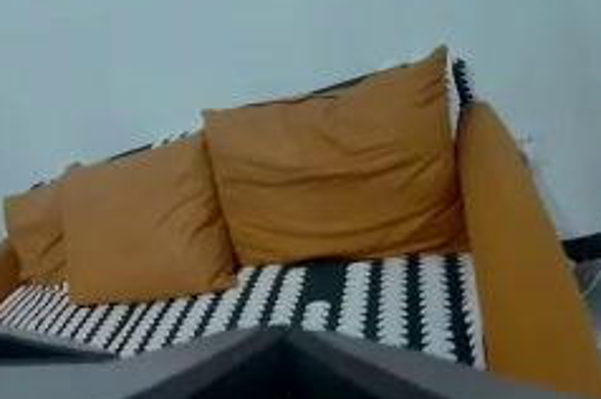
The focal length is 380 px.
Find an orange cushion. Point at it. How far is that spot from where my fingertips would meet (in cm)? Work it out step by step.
Where the fingertips would meet: at (272, 325), depth ≈ 10.7 cm
Orange cushion: at (344, 172), depth ≈ 65.0 cm
Forward = object depth - fingertip depth = 65.0 - 10.7 = 54.3 cm
Right of the fingertips ≈ 9.0 cm
Down from the fingertips ≈ -0.6 cm
Distance = √(forward² + right² + down²) = √(54.3² + 9.0² + (-0.6)²) = 55.0 cm
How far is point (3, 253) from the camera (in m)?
1.166
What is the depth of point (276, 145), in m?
0.715
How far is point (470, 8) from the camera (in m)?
0.684
